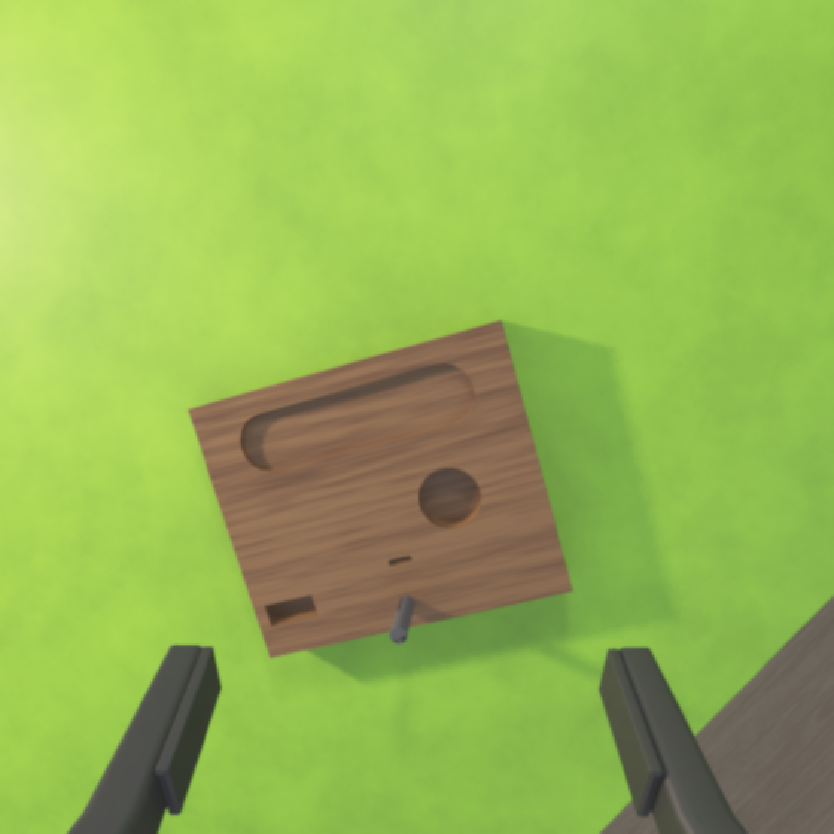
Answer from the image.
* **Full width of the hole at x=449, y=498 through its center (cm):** 3.5
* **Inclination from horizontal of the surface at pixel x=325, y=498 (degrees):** 0
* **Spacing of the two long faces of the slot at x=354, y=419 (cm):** 3.5
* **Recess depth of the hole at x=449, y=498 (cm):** 1.3
